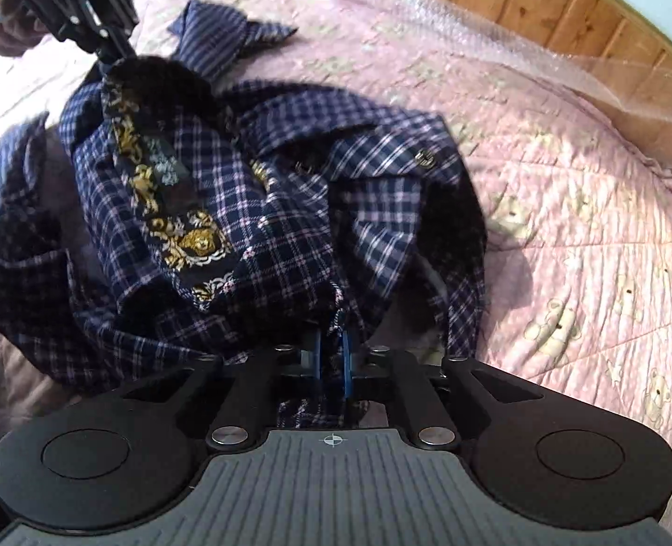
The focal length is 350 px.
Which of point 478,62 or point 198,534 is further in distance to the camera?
point 478,62

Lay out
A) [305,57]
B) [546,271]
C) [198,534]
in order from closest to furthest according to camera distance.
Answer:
1. [198,534]
2. [546,271]
3. [305,57]

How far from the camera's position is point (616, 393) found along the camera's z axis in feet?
0.836

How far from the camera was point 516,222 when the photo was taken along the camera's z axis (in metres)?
0.335

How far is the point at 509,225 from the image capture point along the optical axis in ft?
1.082

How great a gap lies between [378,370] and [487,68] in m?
0.554

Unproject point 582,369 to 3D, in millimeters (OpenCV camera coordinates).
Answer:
(232, 92, 263)

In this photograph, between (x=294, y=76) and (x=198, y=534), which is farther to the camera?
(x=294, y=76)

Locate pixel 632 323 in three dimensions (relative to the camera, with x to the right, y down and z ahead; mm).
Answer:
(347, 61, 299)

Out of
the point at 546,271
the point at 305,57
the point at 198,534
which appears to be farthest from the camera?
the point at 305,57

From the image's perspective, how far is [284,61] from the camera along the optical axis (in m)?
0.404

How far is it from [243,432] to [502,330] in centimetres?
26.3

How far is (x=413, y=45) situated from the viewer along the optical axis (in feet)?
1.548

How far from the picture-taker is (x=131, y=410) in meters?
0.061

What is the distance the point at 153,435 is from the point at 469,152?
41.3 centimetres

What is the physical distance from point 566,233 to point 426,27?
40.0cm

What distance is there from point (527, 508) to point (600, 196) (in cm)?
52.3

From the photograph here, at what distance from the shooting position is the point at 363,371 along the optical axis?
98 millimetres

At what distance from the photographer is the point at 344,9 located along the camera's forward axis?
48.6 centimetres

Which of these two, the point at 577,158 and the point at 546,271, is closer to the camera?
the point at 546,271

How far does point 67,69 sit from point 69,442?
646 mm

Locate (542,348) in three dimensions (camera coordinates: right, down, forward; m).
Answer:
(0.182, 0.067, 0.267)

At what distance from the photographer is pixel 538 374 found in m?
0.255
